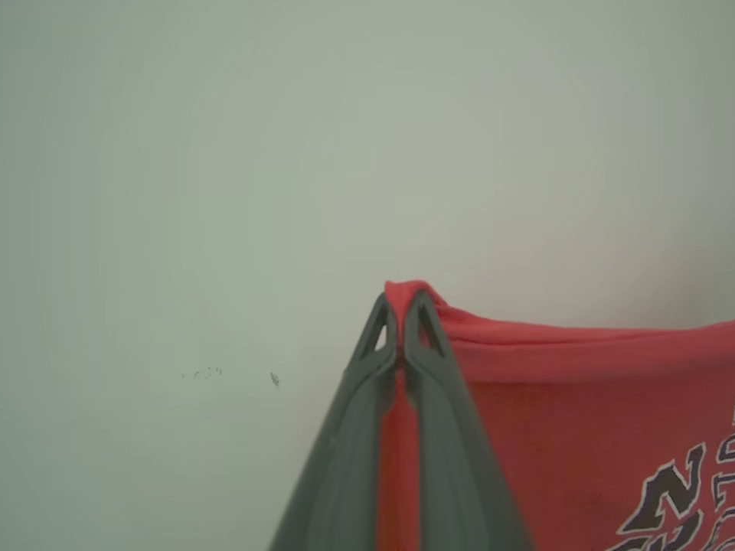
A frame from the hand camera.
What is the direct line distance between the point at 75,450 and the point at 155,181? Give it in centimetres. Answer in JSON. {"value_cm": 15.7}
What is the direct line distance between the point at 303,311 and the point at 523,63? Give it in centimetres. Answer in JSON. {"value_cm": 32.3}
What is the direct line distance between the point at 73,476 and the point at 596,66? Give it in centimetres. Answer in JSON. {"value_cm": 56.0}
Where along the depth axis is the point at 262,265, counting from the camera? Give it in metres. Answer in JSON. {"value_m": 0.232}
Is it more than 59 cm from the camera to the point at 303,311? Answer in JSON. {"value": false}
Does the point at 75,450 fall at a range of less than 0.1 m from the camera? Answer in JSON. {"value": false}
